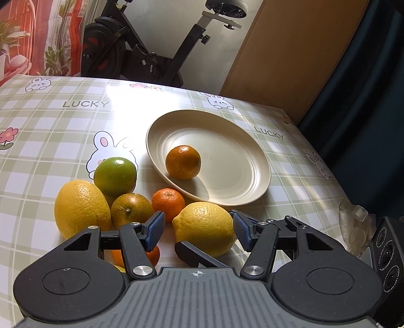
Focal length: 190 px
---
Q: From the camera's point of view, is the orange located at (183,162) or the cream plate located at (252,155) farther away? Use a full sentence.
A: In terms of distance to the camera, between the cream plate located at (252,155) and the orange located at (183,162) the larger belongs to the cream plate.
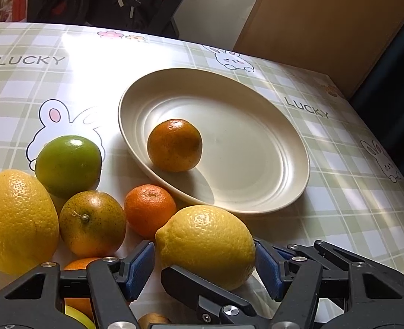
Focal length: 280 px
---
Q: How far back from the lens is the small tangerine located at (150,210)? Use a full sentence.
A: In this image, the depth of the small tangerine located at (150,210) is roughly 17.6 cm.
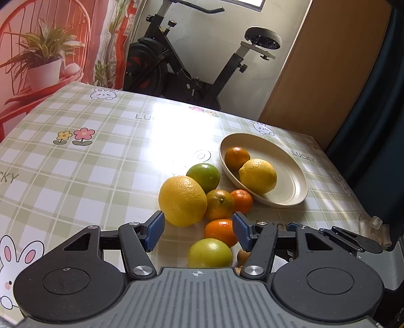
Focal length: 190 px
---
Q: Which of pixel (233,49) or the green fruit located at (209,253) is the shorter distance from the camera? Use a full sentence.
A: Weighing pixel (233,49) against the green fruit located at (209,253) for camera distance, the nearer is the green fruit located at (209,253).
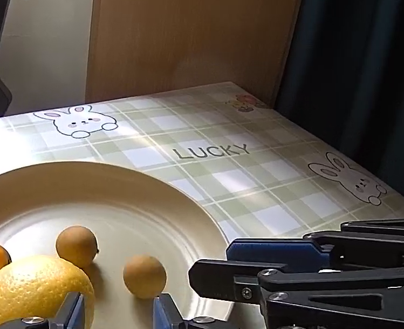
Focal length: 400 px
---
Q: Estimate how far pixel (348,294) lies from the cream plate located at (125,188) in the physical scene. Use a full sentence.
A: A straight line from the cream plate located at (125,188) to pixel (348,294) would be 20.6 cm long.
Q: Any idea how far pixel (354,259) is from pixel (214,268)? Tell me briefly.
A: The Euclidean distance from pixel (354,259) to pixel (214,268) measures 7.4 cm.
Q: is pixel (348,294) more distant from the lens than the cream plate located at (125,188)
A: Nope.
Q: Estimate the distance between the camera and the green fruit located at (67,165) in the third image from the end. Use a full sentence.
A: The green fruit located at (67,165) in the third image from the end appears at a camera distance of 16.2 cm.
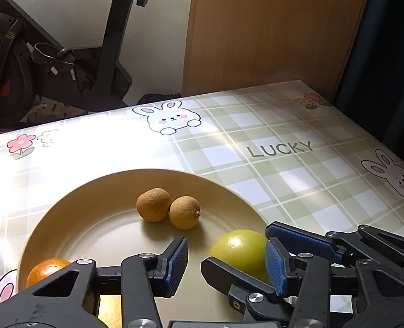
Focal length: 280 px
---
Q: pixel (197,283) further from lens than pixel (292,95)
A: Nope.
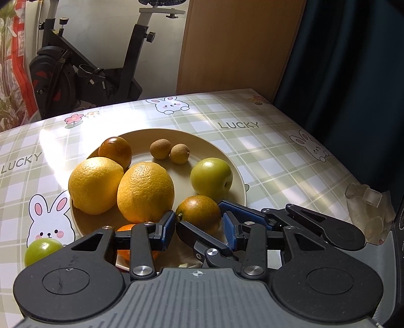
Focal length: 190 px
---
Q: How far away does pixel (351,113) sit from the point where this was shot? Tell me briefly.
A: Pixel (351,113) is at a depth of 31.0 cm.
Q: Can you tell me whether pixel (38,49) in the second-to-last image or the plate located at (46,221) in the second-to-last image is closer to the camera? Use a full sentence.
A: Between pixel (38,49) in the second-to-last image and the plate located at (46,221) in the second-to-last image, the lens is nearest to the plate located at (46,221) in the second-to-last image.
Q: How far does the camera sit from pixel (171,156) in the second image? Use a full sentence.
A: From where the picture was taken, pixel (171,156) in the second image is about 20.9 cm away.
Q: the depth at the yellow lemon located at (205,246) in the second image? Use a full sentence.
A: The range from the camera to the yellow lemon located at (205,246) in the second image is 14.6 cm.
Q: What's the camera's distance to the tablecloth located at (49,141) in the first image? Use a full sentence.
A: The depth at the tablecloth located at (49,141) in the first image is 21.1 cm.
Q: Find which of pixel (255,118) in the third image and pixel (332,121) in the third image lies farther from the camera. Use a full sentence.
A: Checking pixel (255,118) in the third image against pixel (332,121) in the third image, the farther from the camera turns out to be pixel (255,118) in the third image.
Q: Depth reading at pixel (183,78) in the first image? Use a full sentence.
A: The camera sees pixel (183,78) in the first image at a depth of 128.3 cm.
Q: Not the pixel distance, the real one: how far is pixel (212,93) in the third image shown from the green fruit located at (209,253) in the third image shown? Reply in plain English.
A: Straight-line distance, pixel (212,93) in the third image shown to the green fruit located at (209,253) in the third image shown: 102.4 cm.
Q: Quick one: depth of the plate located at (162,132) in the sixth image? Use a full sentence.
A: The plate located at (162,132) in the sixth image lies at roughly 26.0 cm from the camera.
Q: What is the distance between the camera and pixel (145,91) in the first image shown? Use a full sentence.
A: The camera is separated from pixel (145,91) in the first image shown by 37.8 cm.
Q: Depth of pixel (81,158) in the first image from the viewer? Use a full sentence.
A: Looking through the camera, pixel (81,158) in the first image is about 21.5 cm away.
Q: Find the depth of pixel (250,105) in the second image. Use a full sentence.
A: The depth at pixel (250,105) in the second image is 32.5 cm.
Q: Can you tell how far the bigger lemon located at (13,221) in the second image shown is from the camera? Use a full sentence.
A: The camera sees the bigger lemon located at (13,221) in the second image shown at a depth of 11.4 cm.
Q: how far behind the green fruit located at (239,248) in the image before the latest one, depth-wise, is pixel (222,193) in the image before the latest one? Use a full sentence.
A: The additional distance from the camera to pixel (222,193) in the image before the latest one, beyond the green fruit located at (239,248) in the image before the latest one, is 6.4 cm.
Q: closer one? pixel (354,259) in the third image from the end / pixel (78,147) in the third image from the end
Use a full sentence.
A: Comparing how far pixel (354,259) in the third image from the end and pixel (78,147) in the third image from the end are from the camera, the nearer is pixel (354,259) in the third image from the end.
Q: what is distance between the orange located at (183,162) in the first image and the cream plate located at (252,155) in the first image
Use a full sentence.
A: As the crow flies, the orange located at (183,162) in the first image to the cream plate located at (252,155) in the first image is 14.9 cm.
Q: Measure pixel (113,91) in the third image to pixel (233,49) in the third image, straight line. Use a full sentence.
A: The segment joining pixel (113,91) in the third image and pixel (233,49) in the third image has a length of 102.2 cm.
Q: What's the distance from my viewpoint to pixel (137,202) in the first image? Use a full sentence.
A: The estimated depth of pixel (137,202) in the first image from the camera is 16.2 cm.
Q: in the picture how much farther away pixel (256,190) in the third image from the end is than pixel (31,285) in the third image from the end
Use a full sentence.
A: The range offset of pixel (256,190) in the third image from the end beyond pixel (31,285) in the third image from the end is 21.7 cm.
